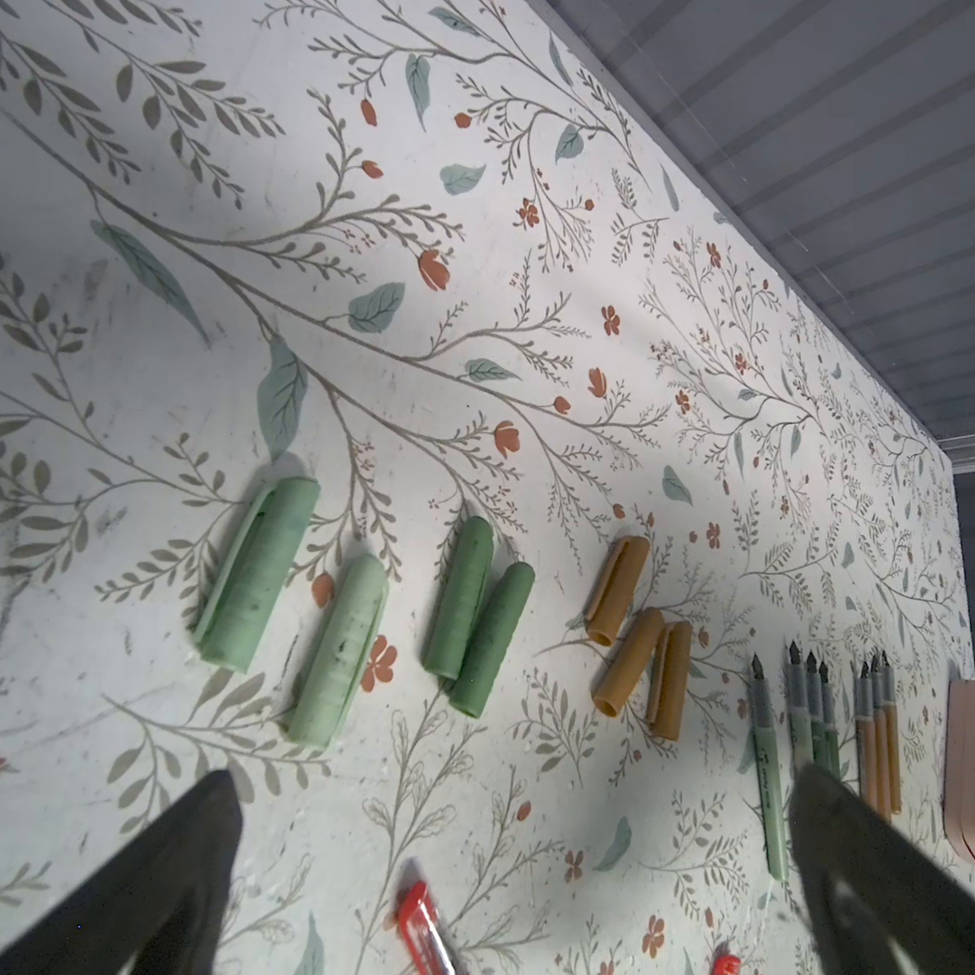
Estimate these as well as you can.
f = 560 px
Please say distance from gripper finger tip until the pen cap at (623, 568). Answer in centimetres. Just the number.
18.7

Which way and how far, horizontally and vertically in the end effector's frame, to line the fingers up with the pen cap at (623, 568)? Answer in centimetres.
right by 5.6 and down by 7.2

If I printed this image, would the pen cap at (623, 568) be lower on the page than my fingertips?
no

